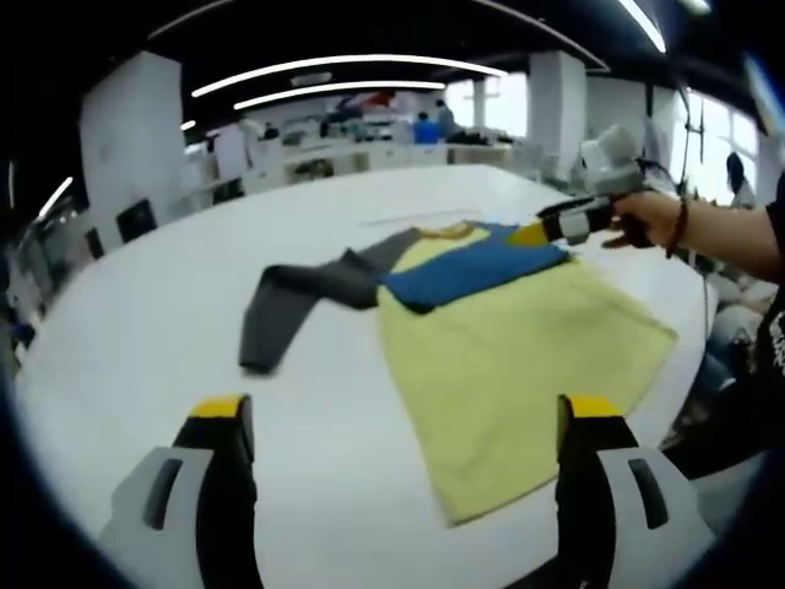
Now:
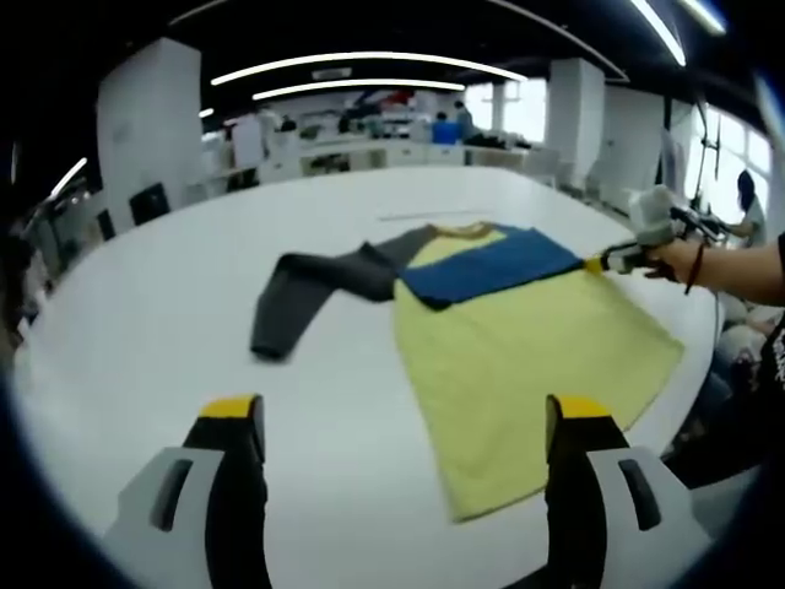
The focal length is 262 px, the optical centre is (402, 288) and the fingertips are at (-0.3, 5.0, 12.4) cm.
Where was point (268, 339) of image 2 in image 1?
[256, 353]
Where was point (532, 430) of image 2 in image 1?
[525, 430]
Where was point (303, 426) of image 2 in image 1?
[293, 436]
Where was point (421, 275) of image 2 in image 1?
[405, 279]
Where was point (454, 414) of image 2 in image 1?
[443, 417]
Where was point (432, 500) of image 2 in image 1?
[424, 503]
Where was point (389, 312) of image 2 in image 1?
[374, 319]
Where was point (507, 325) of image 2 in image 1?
[493, 325]
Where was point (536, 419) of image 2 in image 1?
[531, 418]
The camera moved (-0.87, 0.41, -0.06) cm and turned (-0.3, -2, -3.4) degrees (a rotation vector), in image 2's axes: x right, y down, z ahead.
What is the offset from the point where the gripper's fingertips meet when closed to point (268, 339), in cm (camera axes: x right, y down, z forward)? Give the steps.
Match in image 1: (256, 353)
Lens distortion: too large to triangulate
Estimated depth ≈ 24.2 cm
Right of the camera ≈ -13.8 cm
Down from the camera ≈ 5.3 cm
Offset = (right, down, depth) - fingertips = (-13.8, 5.3, 24.2) - (-0.3, 5.0, 12.4) = (-13.5, 0.3, 11.8) cm
Between the fingers? no
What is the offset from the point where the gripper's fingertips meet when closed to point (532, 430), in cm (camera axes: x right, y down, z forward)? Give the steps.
Match in image 1: (525, 430)
Lens distortion: too large to triangulate
Estimated depth ≈ 16.9 cm
Right of the camera ≈ 10.5 cm
Down from the camera ≈ 11.4 cm
Offset = (right, down, depth) - fingertips = (10.5, 11.4, 16.9) - (-0.3, 5.0, 12.4) = (10.8, 6.4, 4.5) cm
Between the fingers? no
